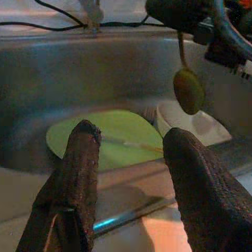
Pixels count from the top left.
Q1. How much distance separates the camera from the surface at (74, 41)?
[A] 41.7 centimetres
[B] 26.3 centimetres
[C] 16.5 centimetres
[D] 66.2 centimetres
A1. A

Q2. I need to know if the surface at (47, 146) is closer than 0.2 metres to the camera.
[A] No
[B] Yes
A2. A

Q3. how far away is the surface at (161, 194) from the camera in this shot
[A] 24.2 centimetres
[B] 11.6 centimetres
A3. B

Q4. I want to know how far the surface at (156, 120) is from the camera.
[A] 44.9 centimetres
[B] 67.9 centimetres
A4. A

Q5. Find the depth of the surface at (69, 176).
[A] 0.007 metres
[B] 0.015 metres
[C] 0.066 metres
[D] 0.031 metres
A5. C

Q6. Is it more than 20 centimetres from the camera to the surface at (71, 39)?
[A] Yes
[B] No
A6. A

